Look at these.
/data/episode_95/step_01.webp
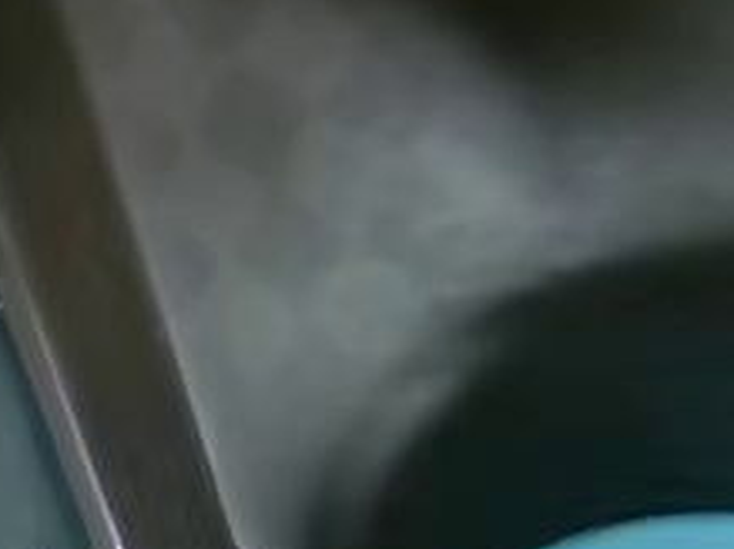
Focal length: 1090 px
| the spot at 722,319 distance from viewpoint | 14 centimeters. |
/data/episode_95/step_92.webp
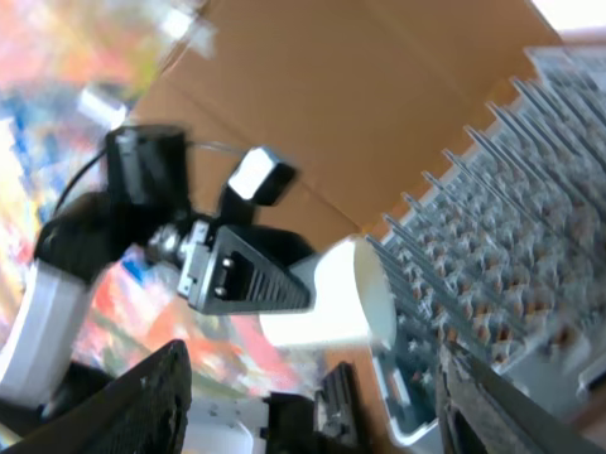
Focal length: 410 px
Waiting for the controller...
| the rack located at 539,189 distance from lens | 59 centimeters. |
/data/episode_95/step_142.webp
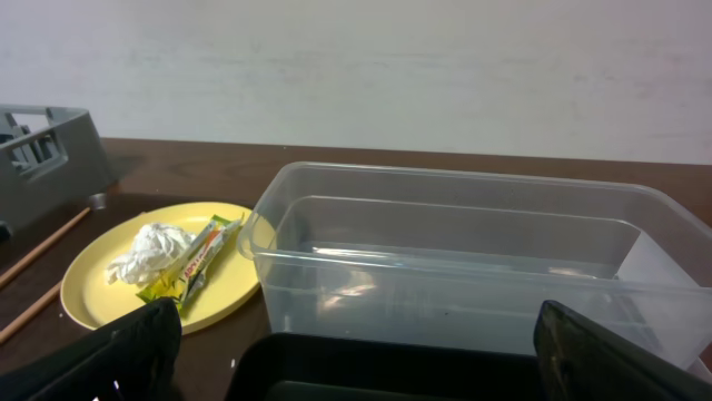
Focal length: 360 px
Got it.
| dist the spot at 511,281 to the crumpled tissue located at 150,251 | 30 centimeters. |
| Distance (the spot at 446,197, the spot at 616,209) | 14 centimeters. |
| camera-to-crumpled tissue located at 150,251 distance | 33 centimeters. |
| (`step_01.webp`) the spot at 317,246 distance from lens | 14 centimeters. |
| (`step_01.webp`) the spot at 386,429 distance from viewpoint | 15 centimeters. |
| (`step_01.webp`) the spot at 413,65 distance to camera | 13 centimeters. |
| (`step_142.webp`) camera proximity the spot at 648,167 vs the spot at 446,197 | The spot at 446,197. |
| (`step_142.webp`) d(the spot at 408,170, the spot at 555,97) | 37 centimeters. |
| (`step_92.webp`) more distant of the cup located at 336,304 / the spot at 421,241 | The spot at 421,241. |
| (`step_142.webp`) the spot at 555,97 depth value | 55 centimeters. |
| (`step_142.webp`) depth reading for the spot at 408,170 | 32 centimeters. |
